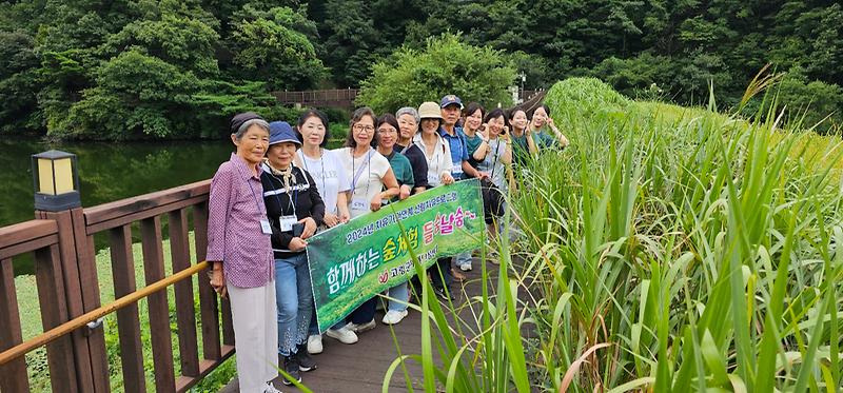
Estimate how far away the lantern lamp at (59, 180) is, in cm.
164.5
